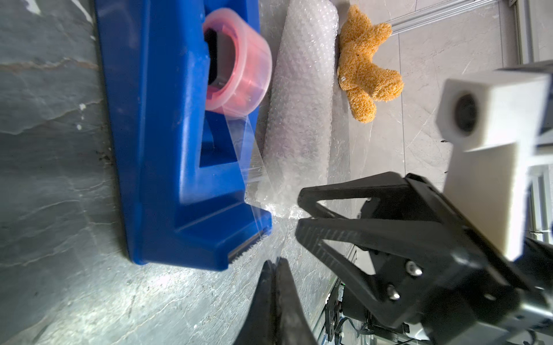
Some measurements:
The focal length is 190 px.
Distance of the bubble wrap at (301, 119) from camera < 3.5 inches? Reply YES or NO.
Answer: NO.
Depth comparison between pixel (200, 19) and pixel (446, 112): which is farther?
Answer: Pixel (446, 112).
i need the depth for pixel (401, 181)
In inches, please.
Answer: Approximately 5.5 inches.
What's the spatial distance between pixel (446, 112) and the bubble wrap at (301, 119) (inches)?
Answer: Approximately 4.5 inches.
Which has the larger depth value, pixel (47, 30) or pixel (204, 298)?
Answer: Pixel (204, 298).
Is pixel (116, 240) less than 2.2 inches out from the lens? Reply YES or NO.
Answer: NO.
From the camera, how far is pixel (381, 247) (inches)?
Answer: Approximately 4.3 inches.
